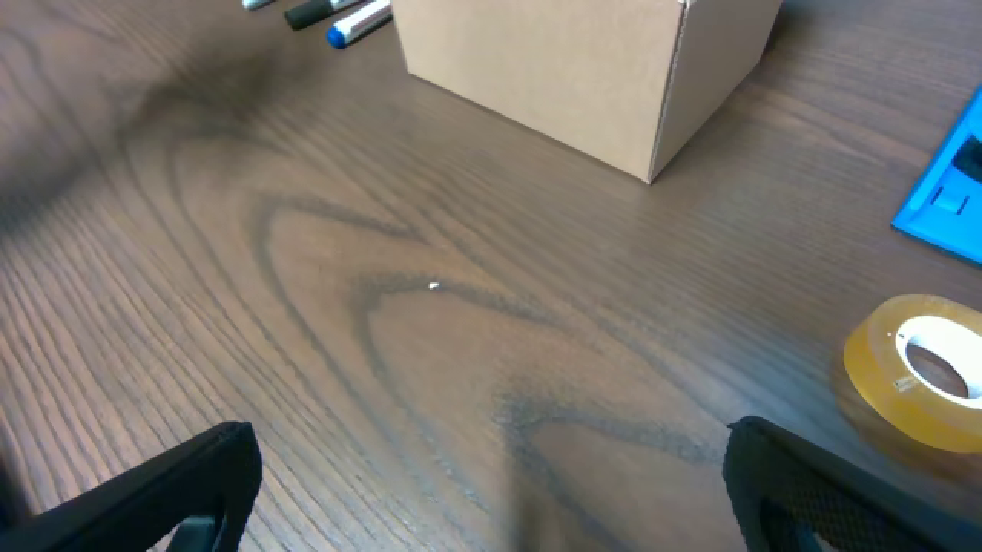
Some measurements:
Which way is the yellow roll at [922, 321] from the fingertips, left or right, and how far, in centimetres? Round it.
17 centimetres right

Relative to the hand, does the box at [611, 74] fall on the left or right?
right

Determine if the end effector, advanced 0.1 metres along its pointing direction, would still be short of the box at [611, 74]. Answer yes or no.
yes

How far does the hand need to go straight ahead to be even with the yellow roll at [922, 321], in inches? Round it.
4 inches

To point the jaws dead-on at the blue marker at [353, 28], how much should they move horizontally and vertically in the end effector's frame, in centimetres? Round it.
10 centimetres left, then 8 centimetres up

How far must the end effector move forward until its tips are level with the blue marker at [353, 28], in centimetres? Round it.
35 centimetres

